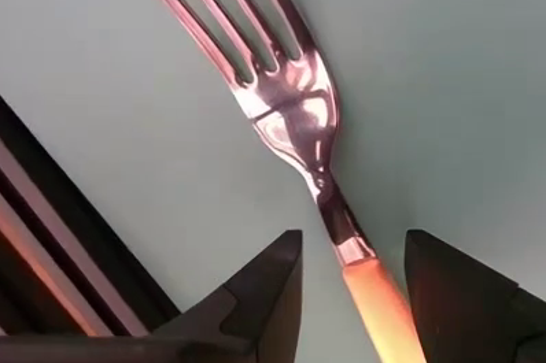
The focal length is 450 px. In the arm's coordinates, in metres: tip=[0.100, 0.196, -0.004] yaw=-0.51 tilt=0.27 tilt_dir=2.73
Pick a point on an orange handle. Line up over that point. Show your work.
Orange handle: pixel (383, 318)
Going straight down, the gripper lands at: (356, 236)
Offset right in the picture ~ 0.009 m
Offset up in the picture ~ -0.022 m
Picture right, in the arm's axes = (cos(yaw), sin(yaw)) = (cos(-0.51), sin(-0.51)) = (0.873, -0.488)
Picture up, in the arm's axes = (-sin(yaw), cos(yaw)) = (0.488, 0.873)
Move = offset right * picture right + offset up * picture up = 0.009 * (0.873, -0.488) + (-0.022) * (0.488, 0.873) = (-0.003, -0.024) m
Target = tip + move = (0.100, 0.196) + (-0.003, -0.024) = (0.097, 0.172) m
Length of the move = sqrt((-0.003)**2 + (-0.024)**2) = 0.024 m
Already lined up (within 0.02 m)? 0.024 >= 0.02, so no
